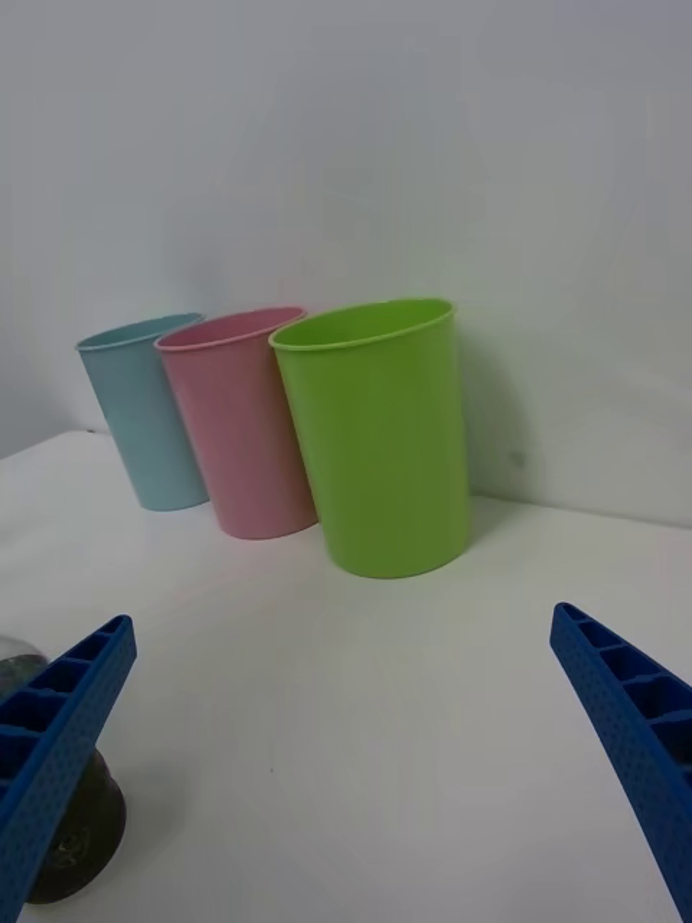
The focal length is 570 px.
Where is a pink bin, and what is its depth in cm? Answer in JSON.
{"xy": [229, 390], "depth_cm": 56.1}
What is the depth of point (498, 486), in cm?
62.4
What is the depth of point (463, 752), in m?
0.351
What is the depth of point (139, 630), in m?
0.522
